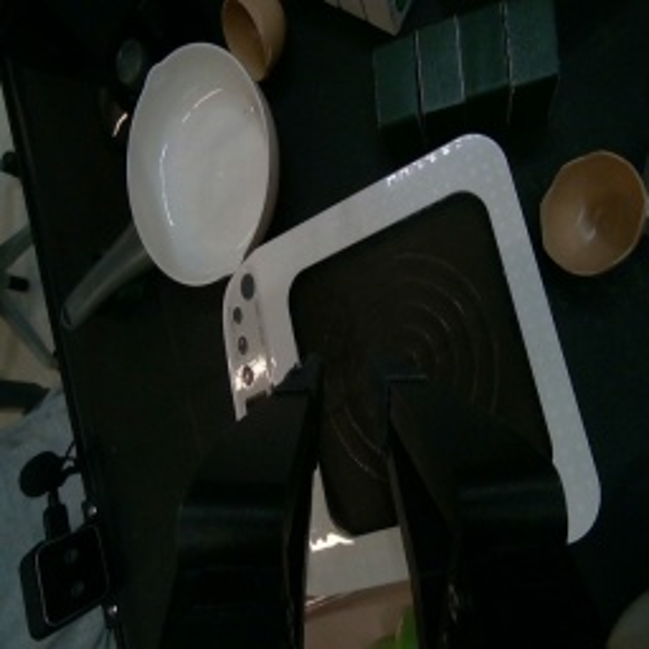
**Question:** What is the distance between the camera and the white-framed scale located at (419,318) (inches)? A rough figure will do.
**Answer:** approximately 8 inches

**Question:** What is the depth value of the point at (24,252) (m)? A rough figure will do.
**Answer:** approximately 1.33 metres

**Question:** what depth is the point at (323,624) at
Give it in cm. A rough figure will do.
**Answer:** approximately 23 centimetres

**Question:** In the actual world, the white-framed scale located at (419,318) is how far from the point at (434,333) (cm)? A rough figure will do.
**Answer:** approximately 1 centimetre

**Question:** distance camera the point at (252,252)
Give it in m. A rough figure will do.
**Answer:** approximately 0.26 metres

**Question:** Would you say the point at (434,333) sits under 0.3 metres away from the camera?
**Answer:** yes

